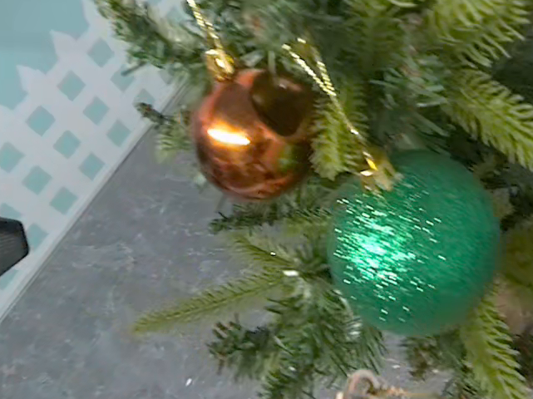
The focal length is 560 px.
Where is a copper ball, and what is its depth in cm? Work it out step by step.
Position in the image: (252, 115)
Endpoints: (246, 199), (255, 70)
Size in the image = √((255 − 246)² + (199 − 70)²) = 129 px
Physical size ≈ 4.3 cm
Depth = focal length × physical size ÷ size in the image = 560 × 4.3 ÷ 129 = 18.7 cm
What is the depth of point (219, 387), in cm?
52.4
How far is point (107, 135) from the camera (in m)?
0.842
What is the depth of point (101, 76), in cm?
81.0
